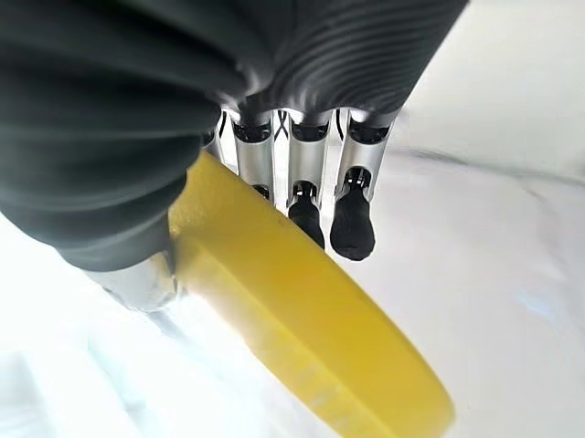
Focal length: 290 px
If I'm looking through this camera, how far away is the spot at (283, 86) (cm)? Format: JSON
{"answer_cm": 7.2}
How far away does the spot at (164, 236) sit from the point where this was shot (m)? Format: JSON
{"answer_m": 0.075}
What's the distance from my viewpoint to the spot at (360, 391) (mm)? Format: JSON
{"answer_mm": 92}
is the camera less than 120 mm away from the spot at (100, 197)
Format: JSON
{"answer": true}
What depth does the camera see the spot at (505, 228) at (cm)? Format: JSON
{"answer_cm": 64.8}
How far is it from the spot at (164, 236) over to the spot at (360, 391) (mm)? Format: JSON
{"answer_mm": 76}
